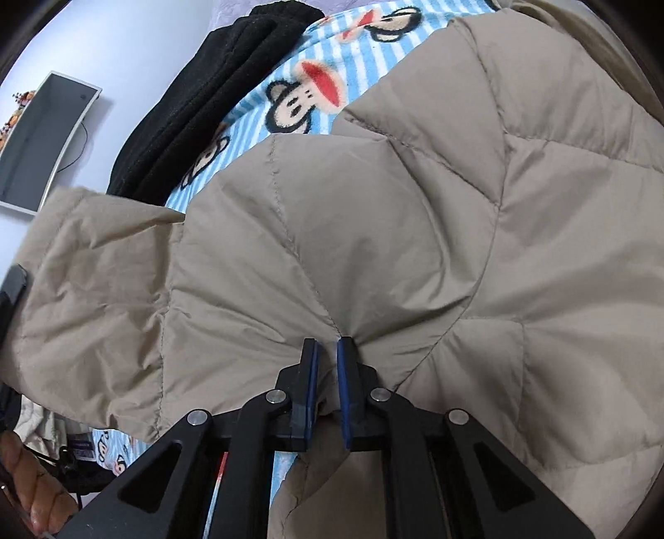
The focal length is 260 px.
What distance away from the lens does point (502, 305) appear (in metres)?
0.092

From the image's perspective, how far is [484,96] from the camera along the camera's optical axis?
95 millimetres

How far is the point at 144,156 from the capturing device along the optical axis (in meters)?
0.211

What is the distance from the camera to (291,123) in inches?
6.33

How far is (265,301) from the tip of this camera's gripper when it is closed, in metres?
0.043

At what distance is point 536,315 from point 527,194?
55 millimetres

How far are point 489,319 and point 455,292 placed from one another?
0.067 ft

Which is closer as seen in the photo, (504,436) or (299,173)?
(504,436)

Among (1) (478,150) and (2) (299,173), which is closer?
(1) (478,150)

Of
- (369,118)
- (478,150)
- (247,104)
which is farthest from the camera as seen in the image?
(247,104)

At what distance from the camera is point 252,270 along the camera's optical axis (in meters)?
0.137

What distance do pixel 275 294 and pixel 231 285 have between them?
0.031 metres

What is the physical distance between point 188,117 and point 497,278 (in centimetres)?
28.1

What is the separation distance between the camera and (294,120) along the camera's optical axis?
0.160 m

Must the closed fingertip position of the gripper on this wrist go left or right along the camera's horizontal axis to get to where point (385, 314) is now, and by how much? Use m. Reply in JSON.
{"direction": "right", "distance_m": 0.025}

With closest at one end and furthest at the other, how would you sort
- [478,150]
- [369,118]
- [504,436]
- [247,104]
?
[504,436]
[478,150]
[369,118]
[247,104]

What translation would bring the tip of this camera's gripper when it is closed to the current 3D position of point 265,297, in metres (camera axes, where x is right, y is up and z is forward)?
(-0.034, 0.029, 0.005)

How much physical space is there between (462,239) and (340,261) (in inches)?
2.29

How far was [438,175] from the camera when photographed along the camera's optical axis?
11.0 cm

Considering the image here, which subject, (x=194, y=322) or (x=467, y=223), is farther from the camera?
(x=194, y=322)

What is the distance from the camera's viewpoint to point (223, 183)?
0.492ft

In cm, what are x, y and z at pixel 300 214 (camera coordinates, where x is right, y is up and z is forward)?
(-1.4, 3.6, 12.9)

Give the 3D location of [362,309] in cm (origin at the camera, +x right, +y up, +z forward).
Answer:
(1.6, -1.2, 11.6)

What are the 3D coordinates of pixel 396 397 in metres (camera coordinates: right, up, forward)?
(0.023, -0.038, 0.077)

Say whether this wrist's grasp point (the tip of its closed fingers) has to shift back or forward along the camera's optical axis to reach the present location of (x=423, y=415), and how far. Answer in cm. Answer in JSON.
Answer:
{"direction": "back", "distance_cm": 5.8}

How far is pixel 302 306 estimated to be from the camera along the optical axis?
0.127 m
